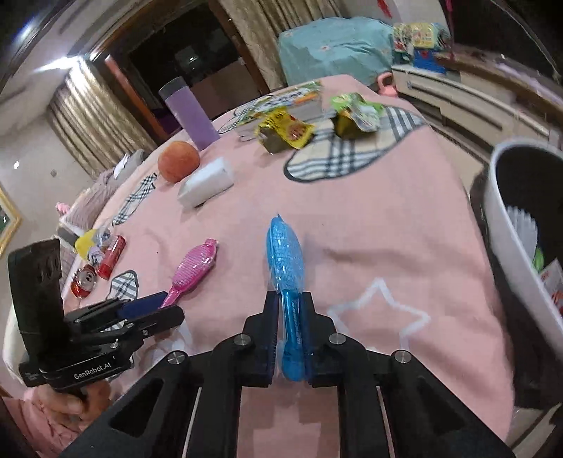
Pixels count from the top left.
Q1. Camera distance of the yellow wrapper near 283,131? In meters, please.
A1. 0.252 m

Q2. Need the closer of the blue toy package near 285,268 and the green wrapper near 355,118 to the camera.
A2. the blue toy package

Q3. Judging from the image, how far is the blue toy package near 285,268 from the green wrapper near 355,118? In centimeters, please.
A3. 18.8 cm

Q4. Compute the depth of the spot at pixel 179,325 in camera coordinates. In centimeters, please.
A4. 16.0 cm

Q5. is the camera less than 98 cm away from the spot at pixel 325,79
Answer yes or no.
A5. yes

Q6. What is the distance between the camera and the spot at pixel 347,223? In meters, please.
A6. 0.156 m

